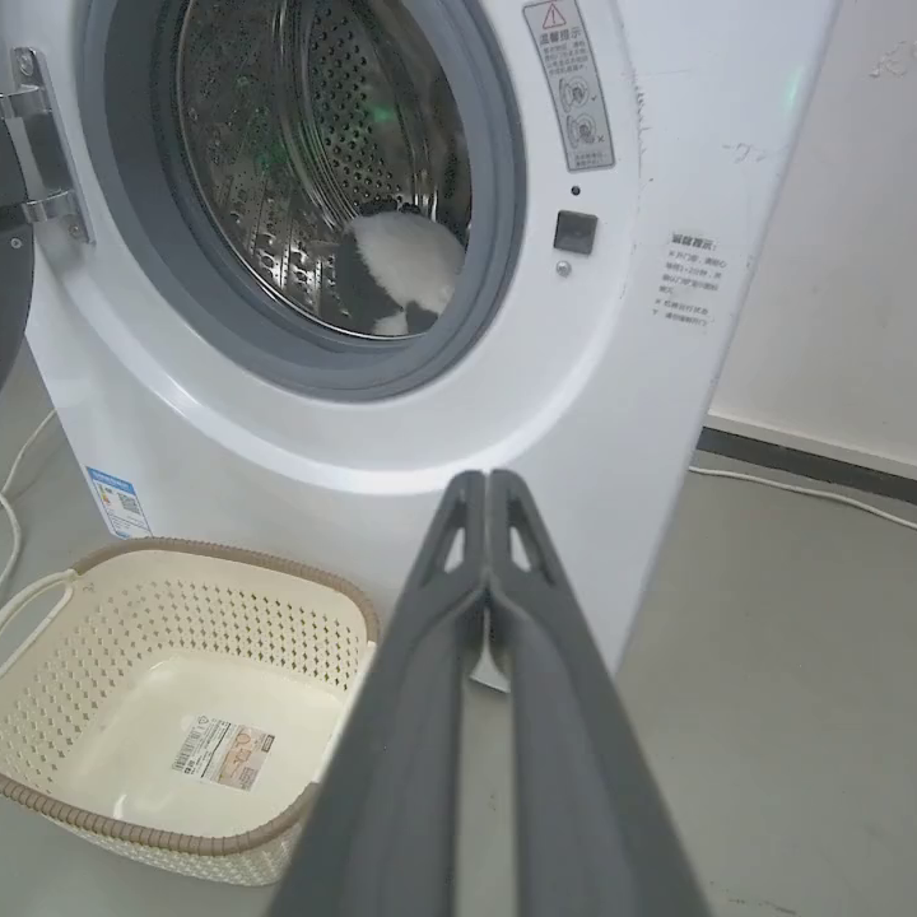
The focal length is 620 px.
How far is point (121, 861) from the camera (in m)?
0.504
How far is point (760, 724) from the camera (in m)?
0.631
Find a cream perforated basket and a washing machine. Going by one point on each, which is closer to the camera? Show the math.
Cream perforated basket: pixel (154, 721), depth ≈ 59.9 cm
Washing machine: pixel (98, 173), depth ≈ 46.1 cm
Compare the depths: 46.1 < 59.9
Closer: washing machine
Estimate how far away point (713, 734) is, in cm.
62.1
